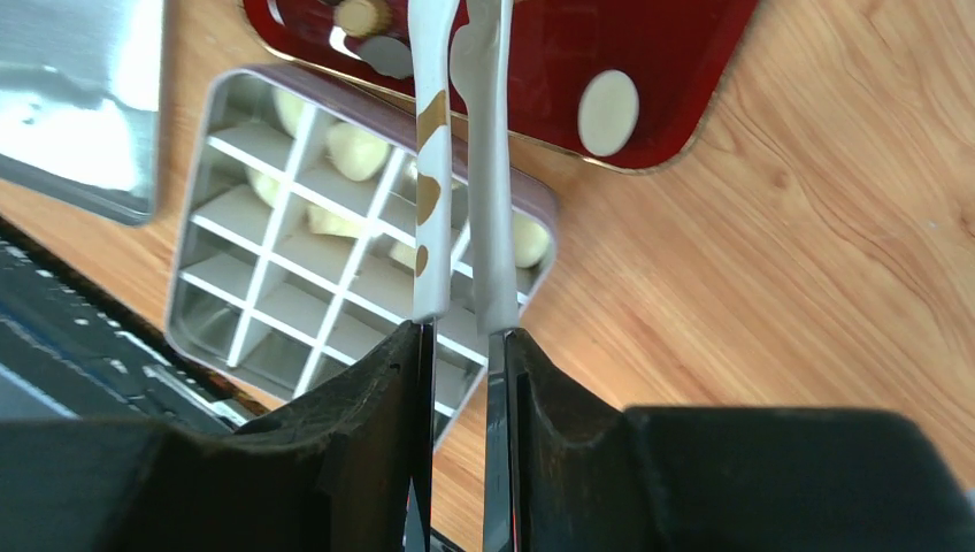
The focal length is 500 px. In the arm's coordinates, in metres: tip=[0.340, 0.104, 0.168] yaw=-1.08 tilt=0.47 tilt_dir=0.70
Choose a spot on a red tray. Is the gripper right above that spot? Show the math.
Red tray: at (665, 40)
Going straight down, the gripper lands at: (502, 197)
Error right in the image ≈ 0.081 m
Error up in the image ≈ 0.081 m
Image right, in the arm's axes = (cos(yaw), sin(yaw)) = (cos(-1.08), sin(-1.08)) = (0.471, -0.882)
Image up, in the arm's axes = (-sin(yaw), cos(yaw)) = (0.882, 0.471)
Move = error right × image right + error up × image up = 0.081 × (0.471, -0.882) + 0.081 × (0.882, 0.471) = (0.110, -0.033) m
Goal = tip + move = (0.340, 0.104) + (0.110, -0.033) = (0.450, 0.071) m
Length of the move = √(0.110² + (-0.033)²) = 0.115 m
Lined up (within 0.02 m)? 0.115 ≥ 0.02, so no
